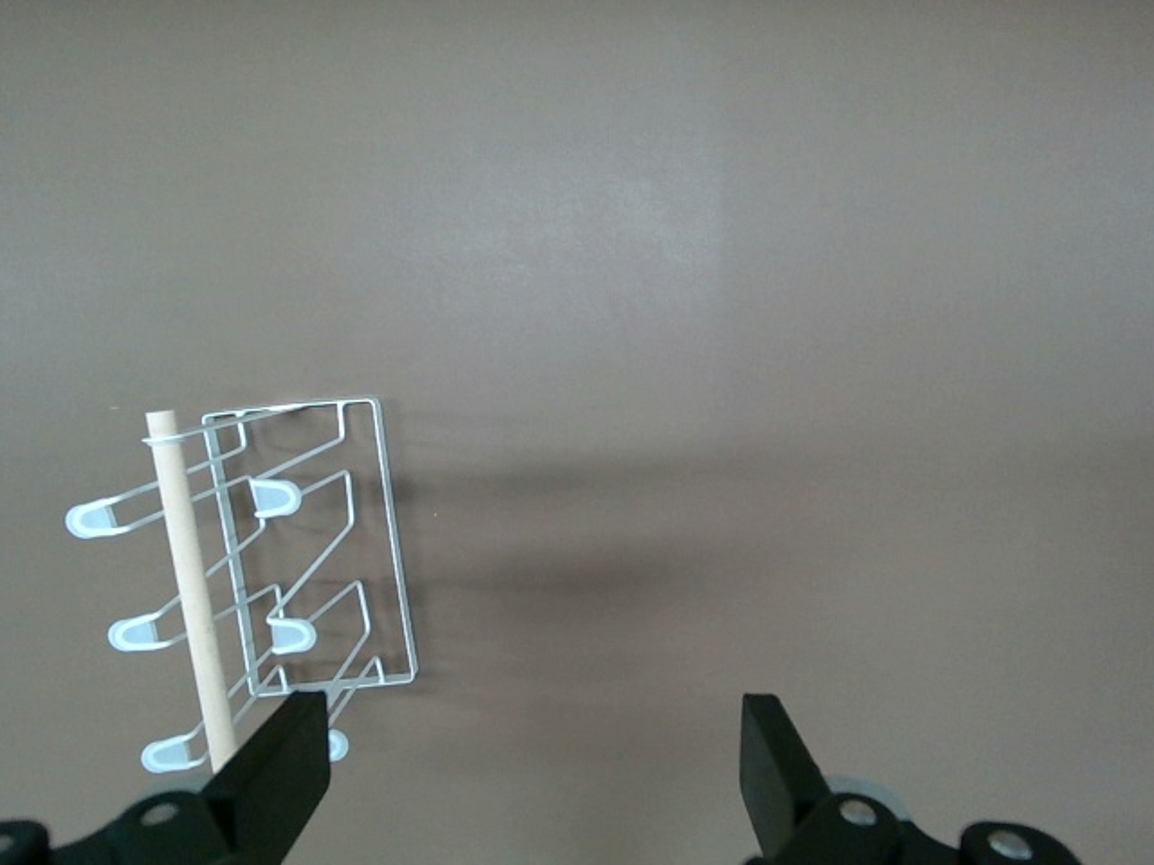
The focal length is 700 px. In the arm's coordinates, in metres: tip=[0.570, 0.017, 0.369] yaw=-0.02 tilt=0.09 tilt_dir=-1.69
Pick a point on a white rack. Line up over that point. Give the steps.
White rack: pixel (321, 599)
Going straight down, the gripper lands at: (573, 433)
Gap right in the picture: about -0.201 m
Gap up in the picture: about -0.129 m
Picture right, in the arm's axes = (cos(yaw), sin(yaw)) = (cos(-0.02), sin(-0.02)) = (1.000, -0.020)
Picture up, in the arm's axes = (-sin(yaw), cos(yaw)) = (0.020, 1.000)
Move = gap right * picture right + gap up * picture up = -0.201 * (1.000, -0.020) + (-0.129) * (0.020, 1.000) = (-0.204, -0.125) m
New position = tip + move = (0.570, 0.017) + (-0.204, -0.125) = (0.366, -0.108) m
Length of the move = sqrt((-0.204)^2 + (-0.125)^2) = 0.239 m
Lined up already (within 0.02 m)? 0.239 >= 0.02, so no
